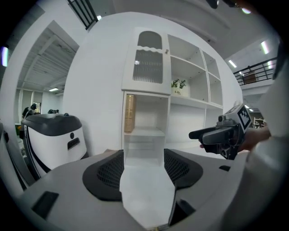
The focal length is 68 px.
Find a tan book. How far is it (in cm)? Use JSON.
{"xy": [130, 113], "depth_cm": 38.2}
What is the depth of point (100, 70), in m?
0.650
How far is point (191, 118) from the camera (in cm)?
71.7
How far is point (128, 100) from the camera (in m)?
0.377
